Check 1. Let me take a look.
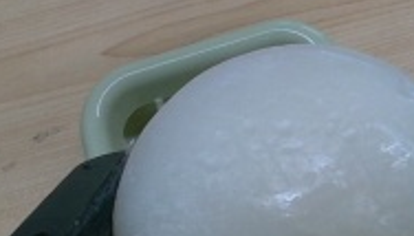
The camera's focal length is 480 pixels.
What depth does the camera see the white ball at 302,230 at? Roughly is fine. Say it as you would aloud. Seven centimetres
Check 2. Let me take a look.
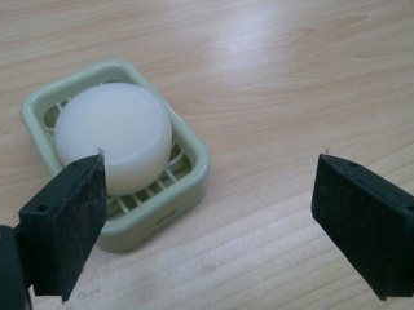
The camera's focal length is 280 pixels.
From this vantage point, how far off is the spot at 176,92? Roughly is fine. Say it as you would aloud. Twenty-four centimetres
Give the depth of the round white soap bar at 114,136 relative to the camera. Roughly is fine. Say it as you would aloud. Fifteen centimetres
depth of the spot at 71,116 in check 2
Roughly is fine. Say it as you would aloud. Fifteen centimetres
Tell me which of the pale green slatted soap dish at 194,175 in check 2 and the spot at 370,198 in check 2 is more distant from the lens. The pale green slatted soap dish at 194,175 in check 2
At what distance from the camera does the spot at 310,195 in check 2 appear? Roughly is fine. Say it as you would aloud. Twenty centimetres
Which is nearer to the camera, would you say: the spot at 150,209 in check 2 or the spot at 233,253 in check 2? The spot at 150,209 in check 2
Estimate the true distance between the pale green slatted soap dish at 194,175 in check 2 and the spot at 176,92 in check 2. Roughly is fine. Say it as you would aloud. Ten centimetres
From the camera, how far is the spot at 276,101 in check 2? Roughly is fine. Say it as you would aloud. Twenty-four centimetres
